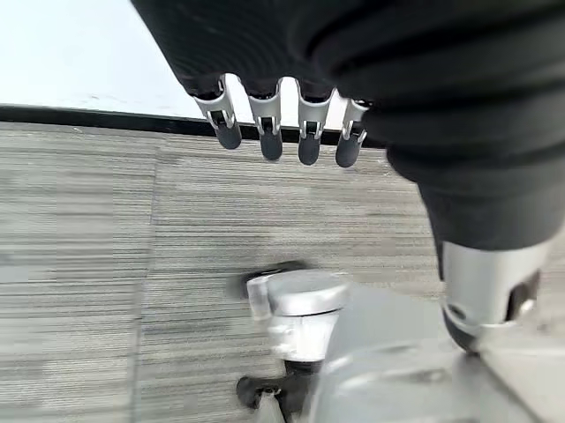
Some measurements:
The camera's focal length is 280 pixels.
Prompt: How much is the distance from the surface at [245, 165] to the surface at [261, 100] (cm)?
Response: I get 45.0 cm.

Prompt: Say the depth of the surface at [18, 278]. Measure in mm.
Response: The depth is 482 mm.

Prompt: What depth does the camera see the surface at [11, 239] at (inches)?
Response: 19.3 in or so.

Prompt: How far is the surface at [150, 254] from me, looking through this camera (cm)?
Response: That's 52.7 cm.

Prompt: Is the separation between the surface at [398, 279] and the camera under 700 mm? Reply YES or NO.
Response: YES

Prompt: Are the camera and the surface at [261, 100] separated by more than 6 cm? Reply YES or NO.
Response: YES

